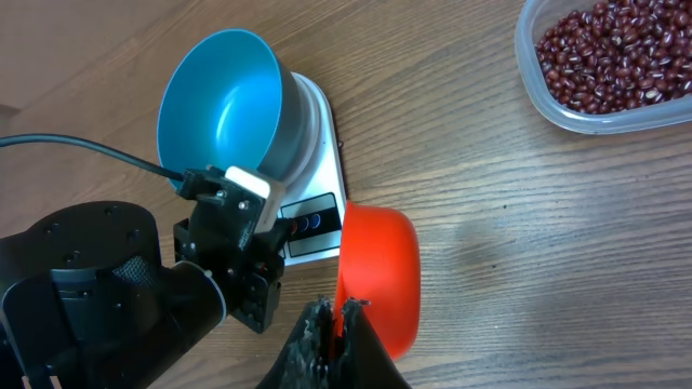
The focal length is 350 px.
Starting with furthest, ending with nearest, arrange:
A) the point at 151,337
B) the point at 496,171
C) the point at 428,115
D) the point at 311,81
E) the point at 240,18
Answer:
the point at 240,18 → the point at 311,81 → the point at 428,115 → the point at 496,171 → the point at 151,337

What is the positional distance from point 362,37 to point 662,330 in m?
0.365

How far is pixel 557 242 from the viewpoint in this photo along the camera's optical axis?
0.276m

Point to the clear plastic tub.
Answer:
(542, 97)

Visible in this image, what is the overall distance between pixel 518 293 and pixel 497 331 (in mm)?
36

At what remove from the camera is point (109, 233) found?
0.177m

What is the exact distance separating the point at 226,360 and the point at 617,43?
18.89 inches

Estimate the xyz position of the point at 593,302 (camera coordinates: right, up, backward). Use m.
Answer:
(0.187, -0.082, -0.260)

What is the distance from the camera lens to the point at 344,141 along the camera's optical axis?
382 mm

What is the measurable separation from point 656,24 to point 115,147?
702 millimetres

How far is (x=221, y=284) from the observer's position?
0.262m

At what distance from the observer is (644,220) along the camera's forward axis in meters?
0.252

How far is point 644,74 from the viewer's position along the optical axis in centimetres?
22.3

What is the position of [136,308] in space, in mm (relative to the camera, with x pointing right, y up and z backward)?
(-108, -61, -182)

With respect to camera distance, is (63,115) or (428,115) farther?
(63,115)

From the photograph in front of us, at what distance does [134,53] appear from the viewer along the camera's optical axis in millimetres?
612

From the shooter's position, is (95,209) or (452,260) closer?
(95,209)

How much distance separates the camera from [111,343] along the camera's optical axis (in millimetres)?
184
